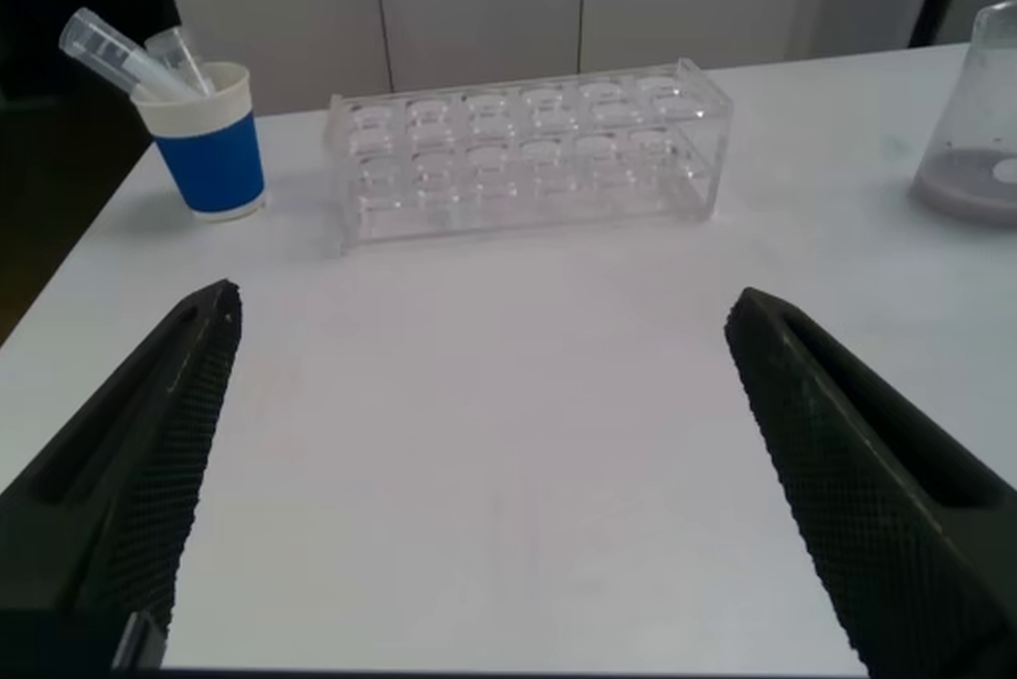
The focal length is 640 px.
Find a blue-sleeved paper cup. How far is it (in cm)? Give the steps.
Location: (200, 129)
Endpoints: (195, 101), (235, 217)
Span in pixels = sqrt((235 - 195)^2 + (217 - 101)^2) = 123 px
Physical span: about 8.5 cm
Distance from the camera = focal length * physical span / span in pixels = 640 * 8.5 / 123 = 44.2 cm
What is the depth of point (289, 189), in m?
0.495
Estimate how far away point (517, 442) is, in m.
0.287
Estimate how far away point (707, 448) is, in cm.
27.4
